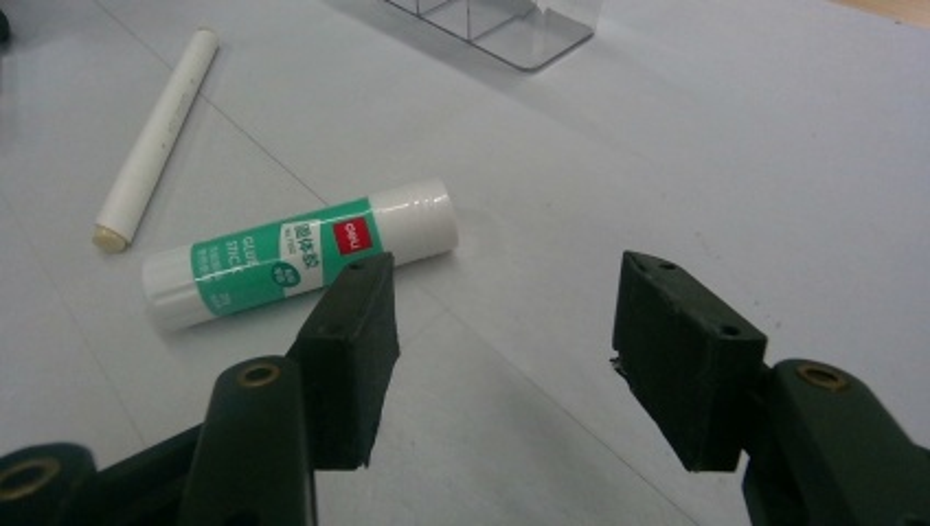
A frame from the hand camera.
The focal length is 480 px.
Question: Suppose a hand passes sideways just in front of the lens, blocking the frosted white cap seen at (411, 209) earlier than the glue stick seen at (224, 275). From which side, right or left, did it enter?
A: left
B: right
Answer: B

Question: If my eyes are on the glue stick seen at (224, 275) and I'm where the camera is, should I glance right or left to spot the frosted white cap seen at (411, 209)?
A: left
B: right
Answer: B

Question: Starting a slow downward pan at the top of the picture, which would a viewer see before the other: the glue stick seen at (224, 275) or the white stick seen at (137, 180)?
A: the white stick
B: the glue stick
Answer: A

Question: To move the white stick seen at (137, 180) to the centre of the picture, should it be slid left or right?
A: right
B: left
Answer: A

